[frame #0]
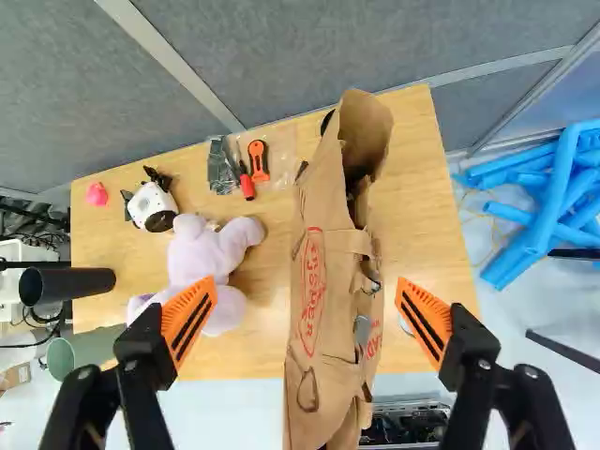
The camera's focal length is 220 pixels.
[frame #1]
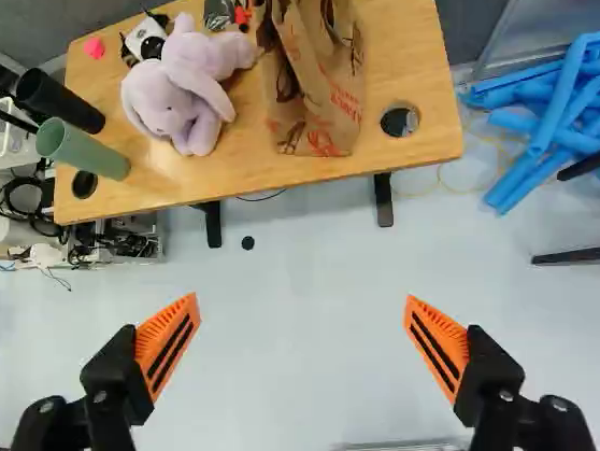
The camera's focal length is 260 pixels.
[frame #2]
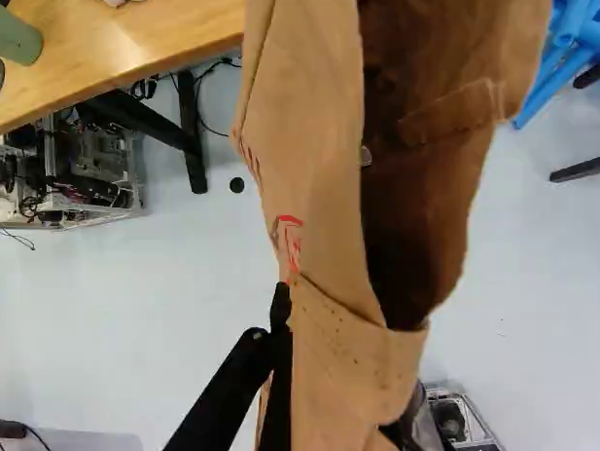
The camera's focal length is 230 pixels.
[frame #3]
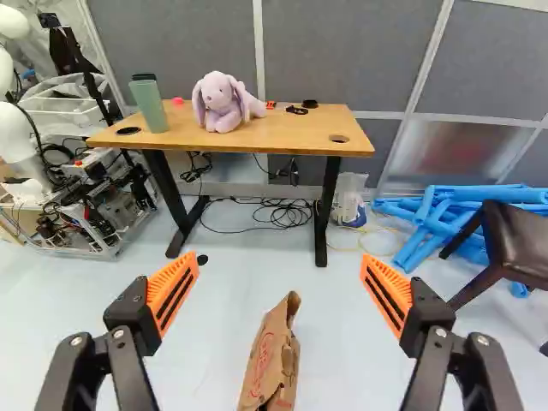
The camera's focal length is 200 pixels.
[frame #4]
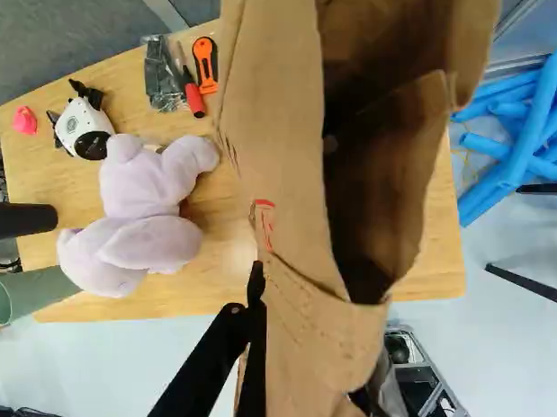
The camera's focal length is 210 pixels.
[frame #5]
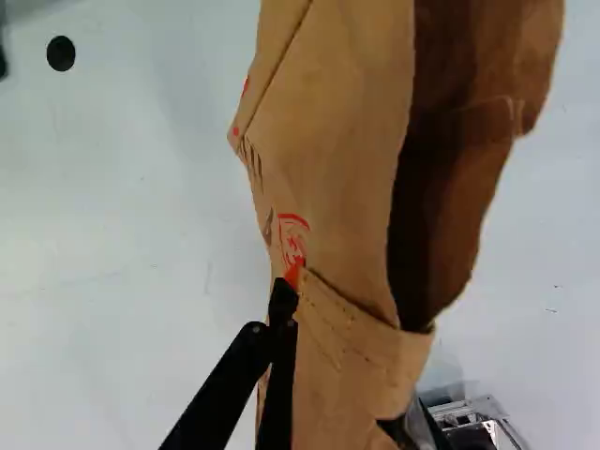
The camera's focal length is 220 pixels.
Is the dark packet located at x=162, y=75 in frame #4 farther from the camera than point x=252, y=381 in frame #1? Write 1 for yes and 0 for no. 0
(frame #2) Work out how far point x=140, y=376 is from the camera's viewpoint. Approximately 118.0 centimeters.
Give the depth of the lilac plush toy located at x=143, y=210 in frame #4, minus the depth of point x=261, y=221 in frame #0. -19.0 centimeters.
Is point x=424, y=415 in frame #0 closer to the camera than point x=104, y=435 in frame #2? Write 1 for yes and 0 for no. 1
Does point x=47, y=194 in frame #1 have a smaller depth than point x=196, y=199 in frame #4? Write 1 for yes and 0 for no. 0
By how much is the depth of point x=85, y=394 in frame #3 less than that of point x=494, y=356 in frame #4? 87.5 centimeters.
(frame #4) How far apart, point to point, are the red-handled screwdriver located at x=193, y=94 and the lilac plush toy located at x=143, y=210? Approximately 24.4 centimeters.
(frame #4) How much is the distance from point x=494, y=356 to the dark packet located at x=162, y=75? Approximately 172.1 centimeters.
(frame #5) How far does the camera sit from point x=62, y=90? Approximately 47.1 centimeters.
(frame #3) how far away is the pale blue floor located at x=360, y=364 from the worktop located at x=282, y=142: Approximately 93.4 centimeters.
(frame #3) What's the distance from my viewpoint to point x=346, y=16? Approximately 92.9 centimeters.
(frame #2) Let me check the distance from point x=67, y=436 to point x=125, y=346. Approximately 74.1 centimeters.
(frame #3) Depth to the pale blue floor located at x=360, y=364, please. Approximately 83.3 centimeters.
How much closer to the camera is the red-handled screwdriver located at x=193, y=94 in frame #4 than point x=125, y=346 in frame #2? 77.1 centimeters.
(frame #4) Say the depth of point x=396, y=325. Approximately 102.1 centimeters.
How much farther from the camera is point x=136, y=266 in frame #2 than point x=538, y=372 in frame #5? 64.2 centimeters.
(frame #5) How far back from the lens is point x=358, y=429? Approximately 8.2 centimeters.
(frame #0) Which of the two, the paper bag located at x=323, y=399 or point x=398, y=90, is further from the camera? Point x=398, y=90.
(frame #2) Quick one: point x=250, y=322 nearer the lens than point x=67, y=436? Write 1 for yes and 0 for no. 1
